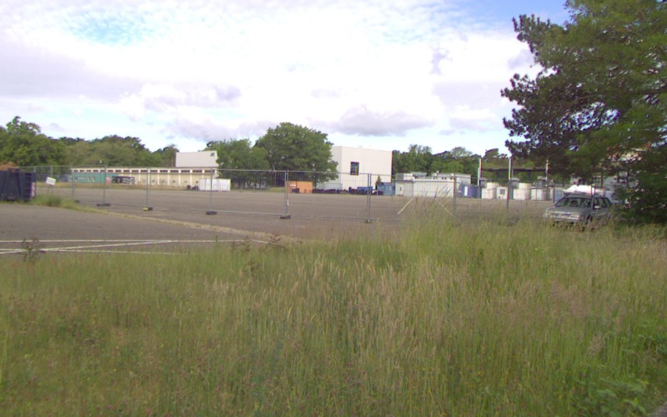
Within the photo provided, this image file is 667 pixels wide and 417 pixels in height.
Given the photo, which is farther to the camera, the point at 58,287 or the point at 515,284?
the point at 515,284

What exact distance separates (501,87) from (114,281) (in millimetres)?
27788

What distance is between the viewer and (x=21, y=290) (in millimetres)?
5217

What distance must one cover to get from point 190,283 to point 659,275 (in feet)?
16.7

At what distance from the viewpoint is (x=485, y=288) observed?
644 cm

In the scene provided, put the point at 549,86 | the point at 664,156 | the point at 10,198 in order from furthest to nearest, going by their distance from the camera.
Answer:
the point at 10,198 > the point at 549,86 > the point at 664,156

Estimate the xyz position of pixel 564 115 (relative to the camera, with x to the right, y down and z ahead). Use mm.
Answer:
(10656, -4205, 28870)

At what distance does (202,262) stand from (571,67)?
72.8ft

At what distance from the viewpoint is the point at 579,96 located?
28.8m

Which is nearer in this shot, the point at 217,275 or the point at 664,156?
the point at 217,275

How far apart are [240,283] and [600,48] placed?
21675 millimetres

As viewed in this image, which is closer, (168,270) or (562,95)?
(168,270)

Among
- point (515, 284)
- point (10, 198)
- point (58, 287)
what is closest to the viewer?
point (58, 287)

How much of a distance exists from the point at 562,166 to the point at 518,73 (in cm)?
500

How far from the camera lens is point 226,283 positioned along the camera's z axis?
6.20 m

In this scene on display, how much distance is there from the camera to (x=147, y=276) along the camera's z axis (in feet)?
17.4

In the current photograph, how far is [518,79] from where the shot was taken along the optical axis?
98.7ft

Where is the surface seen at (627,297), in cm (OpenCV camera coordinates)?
(297, 87, 641)

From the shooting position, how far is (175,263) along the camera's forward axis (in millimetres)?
7078

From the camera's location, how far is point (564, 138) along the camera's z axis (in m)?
29.5

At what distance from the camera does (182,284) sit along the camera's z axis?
5951 millimetres

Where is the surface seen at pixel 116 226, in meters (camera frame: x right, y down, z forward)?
(-6.01, 0.50, 15.81)

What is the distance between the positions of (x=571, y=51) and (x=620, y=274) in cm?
2011
